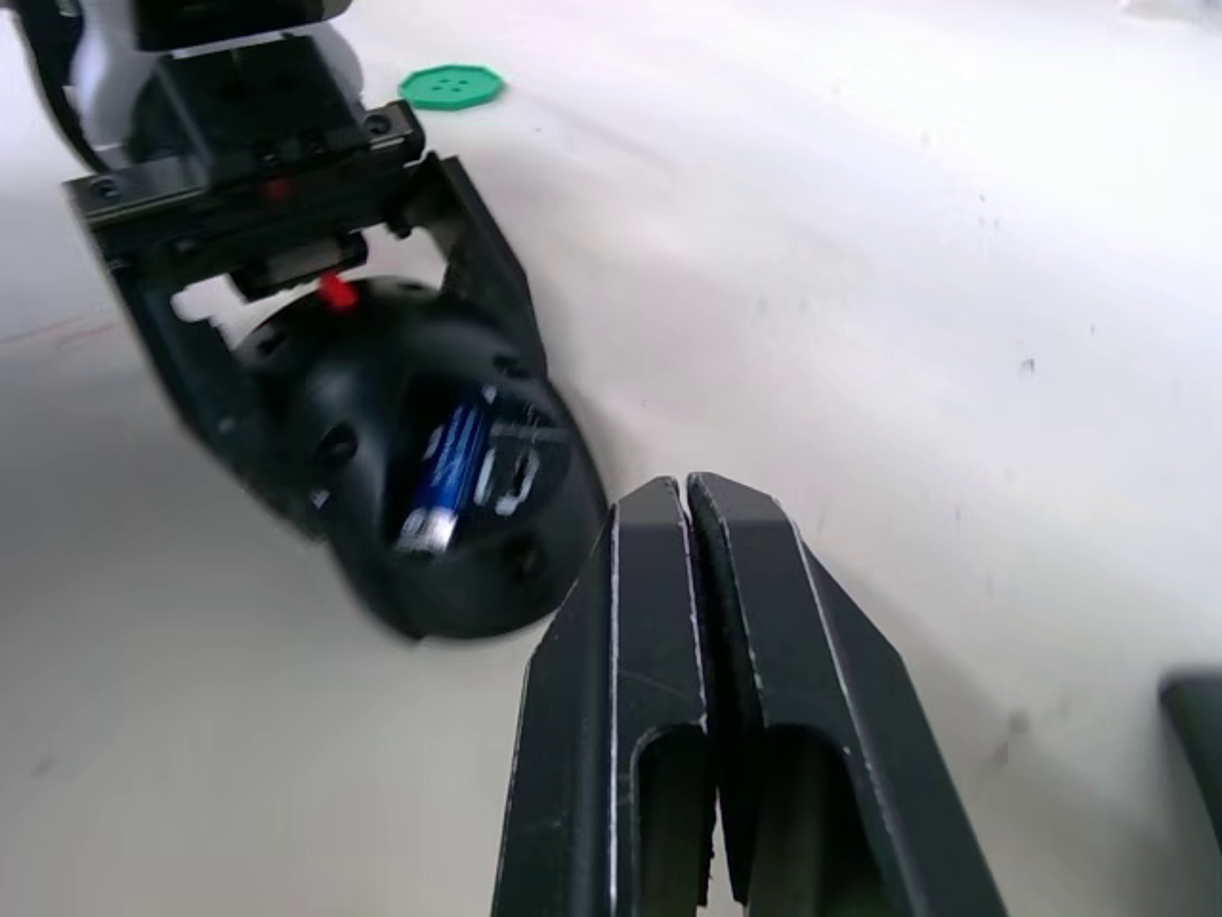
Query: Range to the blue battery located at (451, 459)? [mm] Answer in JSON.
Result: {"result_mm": 152}
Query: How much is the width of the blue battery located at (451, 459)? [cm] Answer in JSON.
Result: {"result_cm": 1.1}
